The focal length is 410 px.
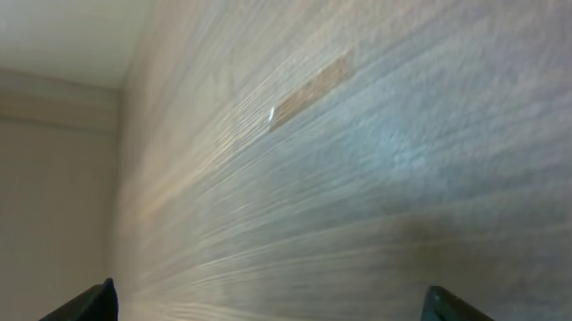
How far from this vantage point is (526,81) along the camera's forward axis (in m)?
0.136

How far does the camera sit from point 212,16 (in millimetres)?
425

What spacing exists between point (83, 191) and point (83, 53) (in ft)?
0.990

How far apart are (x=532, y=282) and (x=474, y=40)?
0.286 feet

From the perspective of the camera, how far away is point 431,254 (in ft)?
0.528

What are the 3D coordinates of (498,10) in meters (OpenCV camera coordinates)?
(0.076, -0.054, 0.147)

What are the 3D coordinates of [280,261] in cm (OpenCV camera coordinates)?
(-0.3, 6.3, 25.5)

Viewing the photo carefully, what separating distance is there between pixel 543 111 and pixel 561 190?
2.5 cm

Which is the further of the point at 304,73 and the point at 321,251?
the point at 304,73

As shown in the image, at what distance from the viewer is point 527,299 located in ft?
0.424

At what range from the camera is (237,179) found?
0.324 metres

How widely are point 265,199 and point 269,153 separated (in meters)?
0.032

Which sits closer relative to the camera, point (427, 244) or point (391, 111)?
point (427, 244)

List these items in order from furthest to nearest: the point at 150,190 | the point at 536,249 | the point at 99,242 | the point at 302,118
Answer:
the point at 99,242
the point at 150,190
the point at 302,118
the point at 536,249

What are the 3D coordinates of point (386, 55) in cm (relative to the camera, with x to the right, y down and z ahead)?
(4.7, -5.0, 19.4)

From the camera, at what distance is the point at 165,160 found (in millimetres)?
519

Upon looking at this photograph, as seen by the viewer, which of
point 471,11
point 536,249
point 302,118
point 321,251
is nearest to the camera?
point 536,249

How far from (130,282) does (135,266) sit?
0.043m

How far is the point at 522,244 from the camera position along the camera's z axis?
0.132m

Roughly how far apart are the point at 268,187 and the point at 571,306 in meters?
0.187

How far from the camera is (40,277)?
0.784 metres

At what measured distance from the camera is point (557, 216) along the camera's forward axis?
12.4cm
